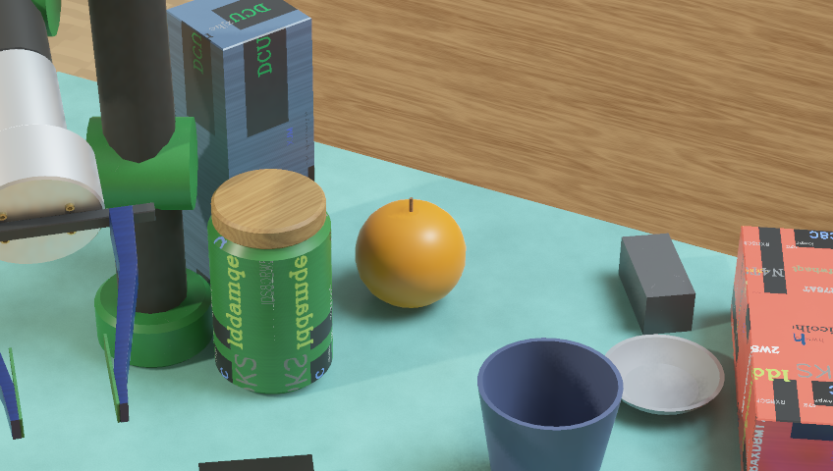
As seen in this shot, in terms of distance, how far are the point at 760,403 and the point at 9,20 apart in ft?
1.57

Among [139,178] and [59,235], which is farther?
[139,178]

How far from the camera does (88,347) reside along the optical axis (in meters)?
1.30

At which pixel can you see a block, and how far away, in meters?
(656, 284), 1.312 meters

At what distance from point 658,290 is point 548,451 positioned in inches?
8.62

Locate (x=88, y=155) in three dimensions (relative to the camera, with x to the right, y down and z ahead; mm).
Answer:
(-169, -41, 1020)

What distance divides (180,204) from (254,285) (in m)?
0.07

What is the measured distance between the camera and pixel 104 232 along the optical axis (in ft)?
4.62

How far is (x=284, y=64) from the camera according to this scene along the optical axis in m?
1.25

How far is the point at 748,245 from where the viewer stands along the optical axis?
1282mm

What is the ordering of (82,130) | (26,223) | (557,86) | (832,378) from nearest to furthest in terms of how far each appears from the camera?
(26,223)
(832,378)
(82,130)
(557,86)

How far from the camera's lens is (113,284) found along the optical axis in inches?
51.09

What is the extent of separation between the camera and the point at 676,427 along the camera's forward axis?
124.0cm

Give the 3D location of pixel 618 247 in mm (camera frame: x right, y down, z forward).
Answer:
(143, 9, 1400)

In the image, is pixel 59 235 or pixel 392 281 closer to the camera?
pixel 59 235

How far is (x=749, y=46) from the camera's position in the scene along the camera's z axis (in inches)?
66.71

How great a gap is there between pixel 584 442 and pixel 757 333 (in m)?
0.15

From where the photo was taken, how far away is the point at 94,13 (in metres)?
1.14
